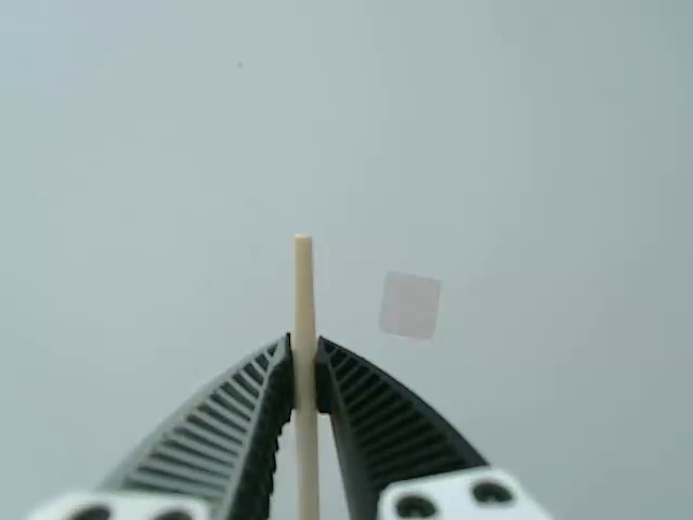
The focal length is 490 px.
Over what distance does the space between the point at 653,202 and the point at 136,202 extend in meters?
0.483

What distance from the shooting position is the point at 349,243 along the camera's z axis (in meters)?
0.448

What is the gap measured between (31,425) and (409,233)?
0.358 m

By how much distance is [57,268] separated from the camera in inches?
15.92

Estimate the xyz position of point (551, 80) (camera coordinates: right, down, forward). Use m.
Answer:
(0.192, -0.171, 0.458)

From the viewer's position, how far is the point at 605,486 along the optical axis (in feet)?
1.602

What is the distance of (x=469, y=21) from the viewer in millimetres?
451

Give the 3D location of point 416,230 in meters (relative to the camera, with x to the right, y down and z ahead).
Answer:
(0.066, -0.031, 0.455)

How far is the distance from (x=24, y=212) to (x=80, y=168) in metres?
0.057

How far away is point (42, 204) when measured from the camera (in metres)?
0.402

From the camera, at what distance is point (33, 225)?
0.401 m

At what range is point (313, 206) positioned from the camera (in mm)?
441

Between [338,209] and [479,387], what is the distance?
0.216m

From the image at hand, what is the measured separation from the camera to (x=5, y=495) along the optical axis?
393 mm

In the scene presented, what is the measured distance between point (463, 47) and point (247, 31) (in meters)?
0.197

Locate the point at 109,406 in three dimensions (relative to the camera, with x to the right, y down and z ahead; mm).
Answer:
(-197, 119, 409)

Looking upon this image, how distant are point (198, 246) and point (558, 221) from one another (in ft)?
1.102

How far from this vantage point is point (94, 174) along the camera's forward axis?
0.409m
